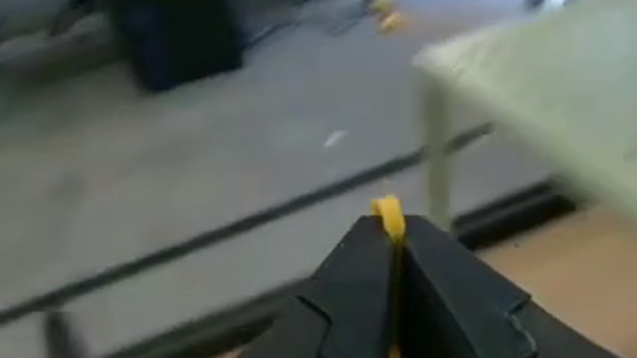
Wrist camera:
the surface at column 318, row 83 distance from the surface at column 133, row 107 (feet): 2.6
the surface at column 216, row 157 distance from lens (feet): 7.3
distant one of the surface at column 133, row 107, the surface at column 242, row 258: surface at column 133, row 107
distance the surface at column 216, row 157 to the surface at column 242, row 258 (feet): 1.8
